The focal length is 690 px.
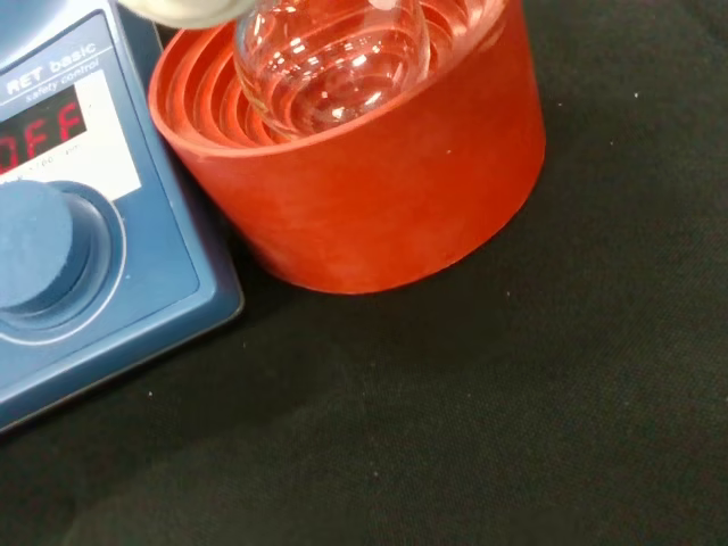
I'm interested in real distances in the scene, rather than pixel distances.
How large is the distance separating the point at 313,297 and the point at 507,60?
75mm

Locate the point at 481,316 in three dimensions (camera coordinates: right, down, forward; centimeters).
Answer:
(2.7, 1.0, 16.2)

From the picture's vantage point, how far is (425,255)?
168 millimetres

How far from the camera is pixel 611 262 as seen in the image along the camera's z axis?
16.0 centimetres

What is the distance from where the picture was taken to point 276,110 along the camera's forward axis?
17.4 centimetres

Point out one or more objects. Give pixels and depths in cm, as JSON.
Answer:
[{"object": "flask bulb", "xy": [332, 57], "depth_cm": 17.3}, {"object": "ribbed stand", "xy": [365, 171], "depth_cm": 14.7}]

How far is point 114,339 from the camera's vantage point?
0.160 meters

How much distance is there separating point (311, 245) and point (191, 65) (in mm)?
64

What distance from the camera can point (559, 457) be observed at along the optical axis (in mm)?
138

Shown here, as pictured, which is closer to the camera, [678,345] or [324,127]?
[678,345]

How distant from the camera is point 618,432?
137mm

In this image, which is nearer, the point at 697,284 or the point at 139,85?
the point at 697,284

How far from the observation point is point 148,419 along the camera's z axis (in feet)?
0.573

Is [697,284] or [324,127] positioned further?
[324,127]

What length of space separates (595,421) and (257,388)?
0.257ft

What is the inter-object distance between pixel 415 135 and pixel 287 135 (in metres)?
0.045

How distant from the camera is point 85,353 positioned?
0.528 ft

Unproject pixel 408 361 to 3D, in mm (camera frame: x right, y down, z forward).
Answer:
(10, 20, 161)
